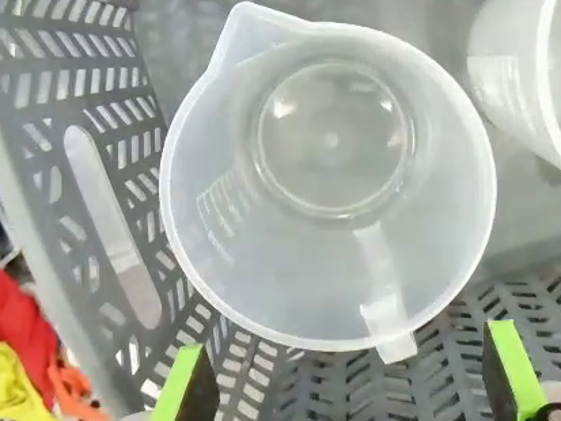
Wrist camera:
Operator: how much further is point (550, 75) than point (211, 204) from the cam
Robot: about 1.5 inches
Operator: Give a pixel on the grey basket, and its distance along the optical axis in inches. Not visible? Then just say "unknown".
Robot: (107, 147), 7.6 inches
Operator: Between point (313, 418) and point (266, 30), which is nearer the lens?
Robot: point (266, 30)
